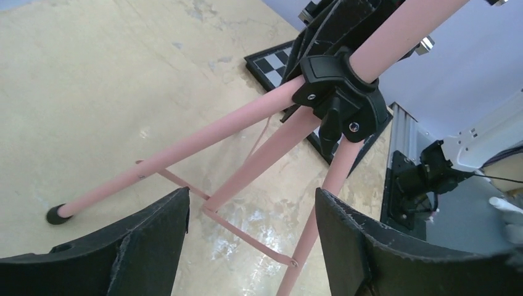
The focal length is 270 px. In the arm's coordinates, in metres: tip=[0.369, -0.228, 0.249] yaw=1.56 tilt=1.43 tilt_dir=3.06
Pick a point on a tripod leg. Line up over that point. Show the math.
Tripod leg: pixel (349, 149)
Going straight down, the gripper lands at: (172, 262)
Gap right in the image ≈ 0.057 m
Gap up in the image ≈ 0.032 m
Image right, in the arm's axes = (cos(yaw), sin(yaw)) = (cos(1.56), sin(1.56)) = (0.011, 1.000)
Image up, in the arm's axes = (-sin(yaw), cos(yaw)) = (-1.000, 0.011)
Move = gap right · image right + gap up · image up = 0.057 · (0.011, 1.000) + 0.032 · (-1.000, 0.011) = (-0.031, 0.057) m
Target = tip + move = (0.369, -0.228) + (-0.031, 0.057) = (0.338, -0.171) m
Length of the move = √((-0.031)² + 0.057²) = 0.065 m
Lined up already (within 0.02 m)? 0.065 ≥ 0.02, so no
